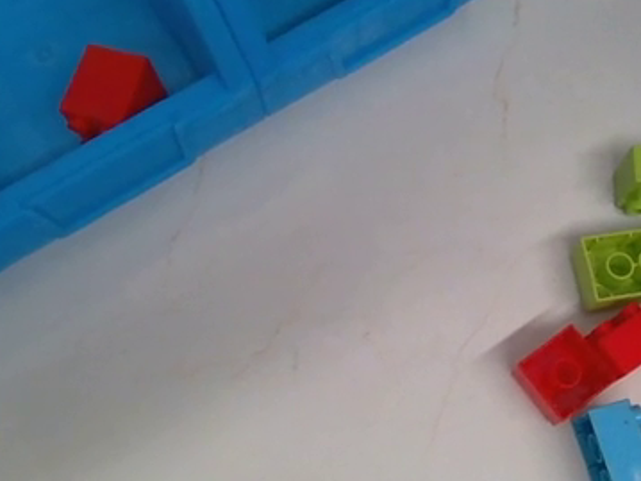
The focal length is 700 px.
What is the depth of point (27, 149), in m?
0.36
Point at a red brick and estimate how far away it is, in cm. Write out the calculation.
Location: (108, 88)
Opposite edges: (61, 111), (148, 59)
Apparent size = √((148 - 61)² + (111 - 59)²) = 101 px
Physical size ≈ 4.8 cm
Depth = focal length × physical size / apparent size = 700 × 4.8 / 101 = 33.3 cm
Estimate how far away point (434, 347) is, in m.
0.34
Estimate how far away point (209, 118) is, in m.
0.32
